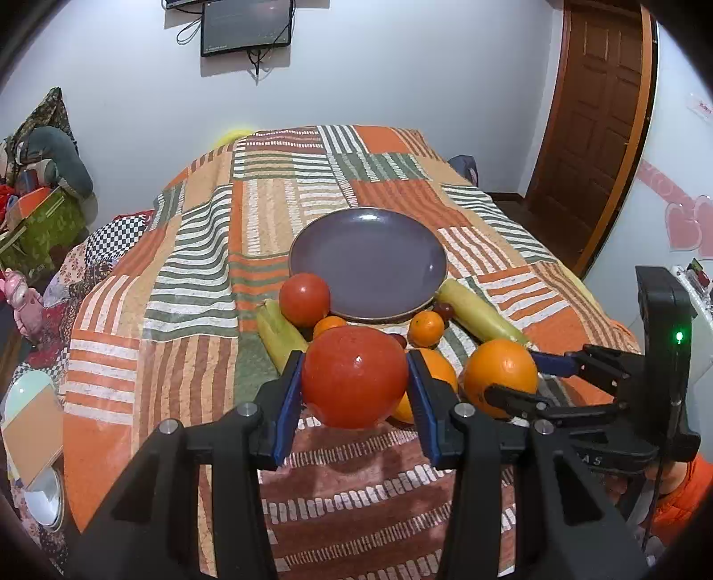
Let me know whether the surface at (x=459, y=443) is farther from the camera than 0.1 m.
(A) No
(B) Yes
A
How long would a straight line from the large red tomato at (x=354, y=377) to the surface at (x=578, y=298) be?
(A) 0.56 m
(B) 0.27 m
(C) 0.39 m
C
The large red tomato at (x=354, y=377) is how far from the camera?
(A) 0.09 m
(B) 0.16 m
A
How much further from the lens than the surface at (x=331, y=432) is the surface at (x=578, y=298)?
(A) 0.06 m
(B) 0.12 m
B
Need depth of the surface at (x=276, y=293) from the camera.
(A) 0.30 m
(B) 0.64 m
A
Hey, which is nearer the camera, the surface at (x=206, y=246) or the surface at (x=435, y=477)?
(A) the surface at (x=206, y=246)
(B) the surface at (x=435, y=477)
B
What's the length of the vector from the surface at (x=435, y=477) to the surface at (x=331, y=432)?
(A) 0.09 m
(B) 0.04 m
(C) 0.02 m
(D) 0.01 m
A
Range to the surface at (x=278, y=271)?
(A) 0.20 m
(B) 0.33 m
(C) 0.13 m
B
